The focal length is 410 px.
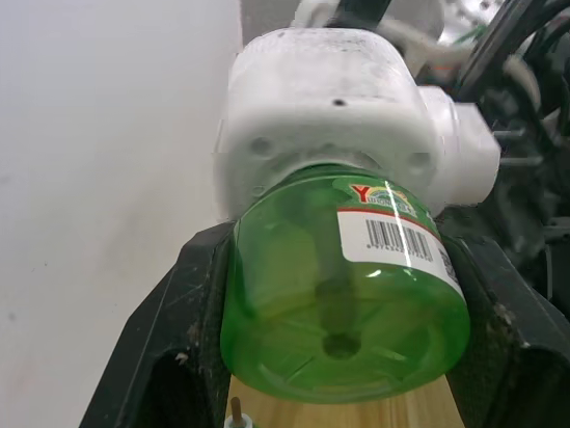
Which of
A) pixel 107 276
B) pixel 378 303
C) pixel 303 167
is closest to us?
pixel 378 303

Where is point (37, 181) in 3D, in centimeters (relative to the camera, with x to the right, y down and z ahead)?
(-14.7, -1.9, 24.5)

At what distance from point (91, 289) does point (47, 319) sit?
0.043m

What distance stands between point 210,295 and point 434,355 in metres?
0.040

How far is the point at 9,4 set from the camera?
216mm

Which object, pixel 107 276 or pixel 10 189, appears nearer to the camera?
pixel 10 189

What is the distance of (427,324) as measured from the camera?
66 millimetres

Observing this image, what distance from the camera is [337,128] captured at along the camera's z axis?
0.087 m

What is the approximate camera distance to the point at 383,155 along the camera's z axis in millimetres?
92

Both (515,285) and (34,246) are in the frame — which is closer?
(515,285)

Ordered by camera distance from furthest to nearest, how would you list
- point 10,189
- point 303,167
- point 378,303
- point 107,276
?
1. point 107,276
2. point 10,189
3. point 303,167
4. point 378,303

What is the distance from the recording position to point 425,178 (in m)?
0.098

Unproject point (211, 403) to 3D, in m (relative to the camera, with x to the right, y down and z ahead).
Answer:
(-0.012, 0.030, 0.066)

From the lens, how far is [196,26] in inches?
18.04

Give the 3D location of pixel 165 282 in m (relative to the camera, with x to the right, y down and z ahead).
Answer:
(-0.021, 0.012, 0.071)

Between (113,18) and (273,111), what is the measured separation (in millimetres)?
284

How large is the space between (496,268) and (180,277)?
5.5 centimetres

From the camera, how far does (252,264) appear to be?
0.071m

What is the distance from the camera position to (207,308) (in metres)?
0.066

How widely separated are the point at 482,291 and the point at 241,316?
4.0 cm

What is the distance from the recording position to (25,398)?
24.6 centimetres

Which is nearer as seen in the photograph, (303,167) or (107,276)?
(303,167)
